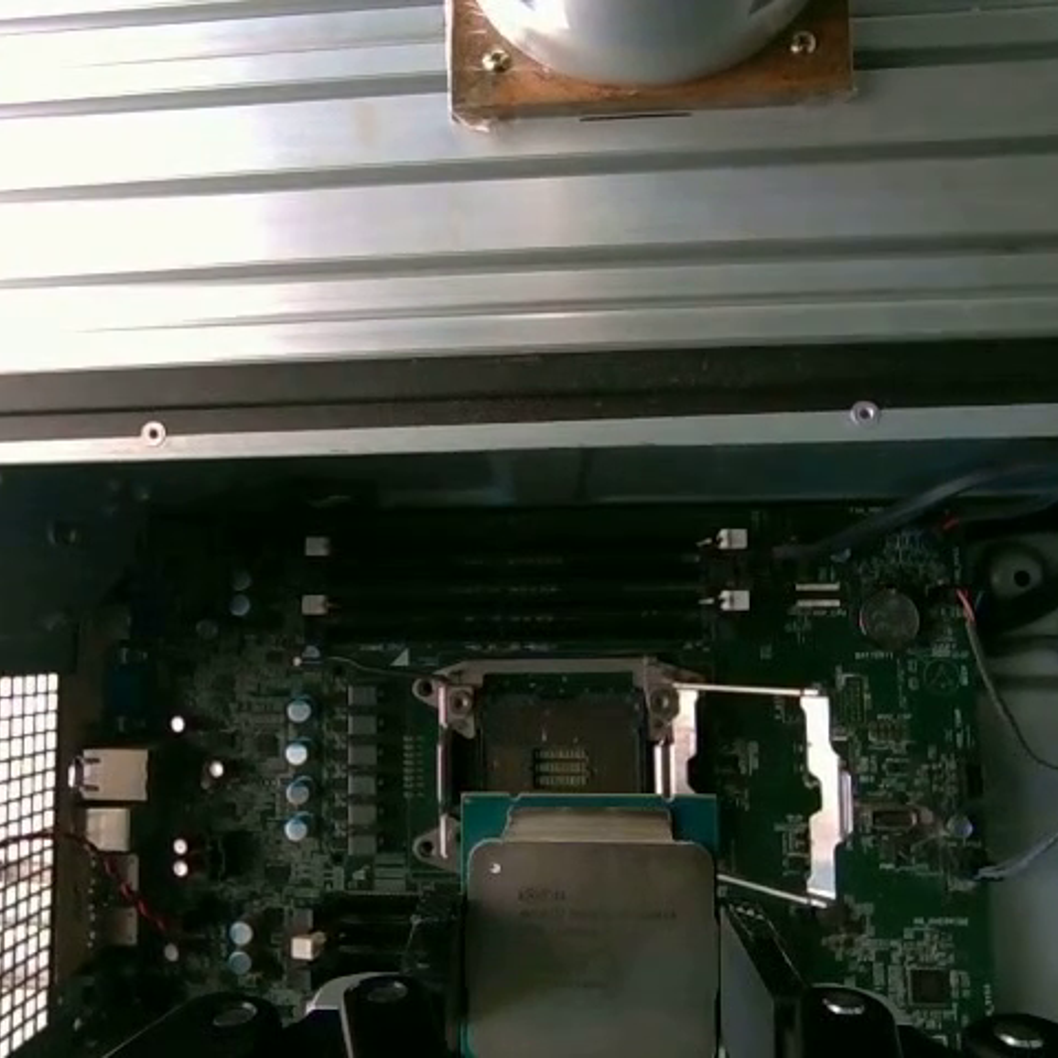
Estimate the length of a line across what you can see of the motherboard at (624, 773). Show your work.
Actual size ≈ 27.8 cm
Opposite edges: (150, 773), (977, 773)
Size in pixels = 977 − 150 = 827 px
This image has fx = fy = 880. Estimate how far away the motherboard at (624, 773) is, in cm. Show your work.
Distance = focal length × actual size / size in pixels = 880 × 27.8 / 827 = 29.6 cm
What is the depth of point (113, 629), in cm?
30.3
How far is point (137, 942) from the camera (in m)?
0.30
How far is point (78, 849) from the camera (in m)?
0.29
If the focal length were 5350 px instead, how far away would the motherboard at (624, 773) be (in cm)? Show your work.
Distance = focal length × actual size / size in pixels = 5350 × 27.8 / 827 = 179.8 cm
